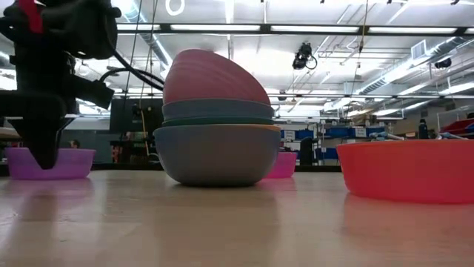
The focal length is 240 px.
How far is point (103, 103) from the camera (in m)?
0.346
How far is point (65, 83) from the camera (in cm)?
31.9
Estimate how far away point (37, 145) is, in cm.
31.6
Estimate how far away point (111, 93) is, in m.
0.352
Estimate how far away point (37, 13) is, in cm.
29.9
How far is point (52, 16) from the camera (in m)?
0.279
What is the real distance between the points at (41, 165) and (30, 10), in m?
0.198
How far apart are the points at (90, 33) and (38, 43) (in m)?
0.081
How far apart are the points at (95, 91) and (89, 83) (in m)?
0.012
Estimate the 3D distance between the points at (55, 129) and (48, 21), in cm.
13.0
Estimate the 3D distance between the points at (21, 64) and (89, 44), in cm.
9.7
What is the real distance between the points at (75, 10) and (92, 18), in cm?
1.9
